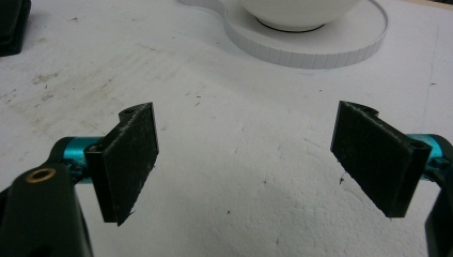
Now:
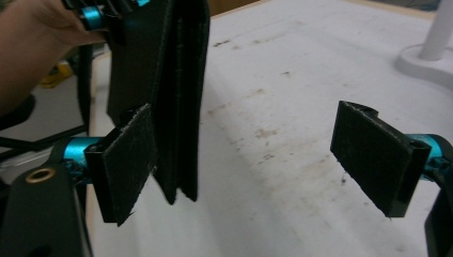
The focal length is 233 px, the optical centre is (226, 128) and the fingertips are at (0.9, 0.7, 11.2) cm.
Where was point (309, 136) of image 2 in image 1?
[94, 68]
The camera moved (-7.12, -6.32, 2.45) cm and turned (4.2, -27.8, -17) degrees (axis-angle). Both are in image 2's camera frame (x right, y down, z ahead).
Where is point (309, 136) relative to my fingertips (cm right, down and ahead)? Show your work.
Match in image 1: (94, 68)
Lens distortion: small
Without the rotation = (94, 68) rotated by (-4.2, 27.8, 17) degrees = (236, 76)
Parallax in x = 236 - 309 = -73 px
Pixels from centre = 236 - 226 = 10 px
Depth = (focal length * move right - pixels from centre * move ahead) / parallax = (233 * (-7.12) - 10 * 2.45) / (-73) = (-1658.96 - 24.5) / (-73) = -1683.46 / (-73) = 23.1 cm
Right of the camera = (x - centre x) * depth / focal length = (309 - 226) * 23.1 / 233 = 8.2 cm
Down from the camera = (y - centre y) * depth / focal length = (136 - 128) * 23.1 / 233 = 0.8 cm
Offset = (right, down, depth) - fingertips = (8.2, 0.8, 23.1) - (0.9, 0.7, 11.2) = (7.3, 0.1, 11.9) cm
Between the fingers? no
